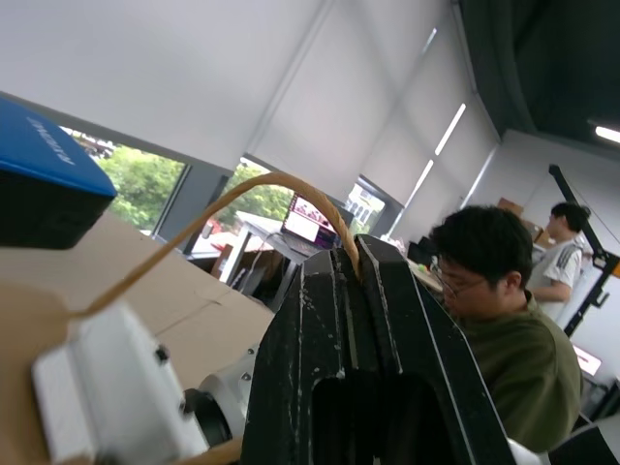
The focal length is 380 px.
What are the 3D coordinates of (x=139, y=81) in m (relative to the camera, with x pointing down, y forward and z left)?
(-0.380, 0.963, 0.433)

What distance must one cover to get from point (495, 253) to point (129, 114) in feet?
3.099

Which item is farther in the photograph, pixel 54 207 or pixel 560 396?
pixel 560 396

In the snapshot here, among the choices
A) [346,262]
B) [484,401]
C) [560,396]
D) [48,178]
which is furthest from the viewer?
[560,396]

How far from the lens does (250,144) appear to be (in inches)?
58.28

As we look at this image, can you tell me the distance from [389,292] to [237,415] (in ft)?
0.468

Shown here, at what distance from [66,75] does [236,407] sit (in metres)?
0.896

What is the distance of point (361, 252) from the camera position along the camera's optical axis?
8.3cm

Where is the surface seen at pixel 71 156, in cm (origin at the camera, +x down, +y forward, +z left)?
(-9.3, 47.1, 29.9)

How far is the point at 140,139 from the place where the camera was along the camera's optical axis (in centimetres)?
105.3

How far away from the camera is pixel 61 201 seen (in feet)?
1.398

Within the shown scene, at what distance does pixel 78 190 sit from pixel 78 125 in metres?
0.574

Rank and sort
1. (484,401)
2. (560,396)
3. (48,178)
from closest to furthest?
(484,401) < (48,178) < (560,396)

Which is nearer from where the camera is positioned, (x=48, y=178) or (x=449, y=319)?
(x=449, y=319)

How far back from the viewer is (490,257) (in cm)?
78.8

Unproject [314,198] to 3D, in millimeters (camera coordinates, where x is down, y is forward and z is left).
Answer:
(-7, 85, -1)

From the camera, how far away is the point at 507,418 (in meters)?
0.722

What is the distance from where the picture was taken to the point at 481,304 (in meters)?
0.823

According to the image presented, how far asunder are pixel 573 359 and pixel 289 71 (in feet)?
4.191

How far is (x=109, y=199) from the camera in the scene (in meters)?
0.482

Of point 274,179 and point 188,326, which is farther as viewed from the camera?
point 188,326

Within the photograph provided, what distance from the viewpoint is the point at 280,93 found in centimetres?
147.1

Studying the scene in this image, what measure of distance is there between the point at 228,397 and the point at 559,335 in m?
0.850
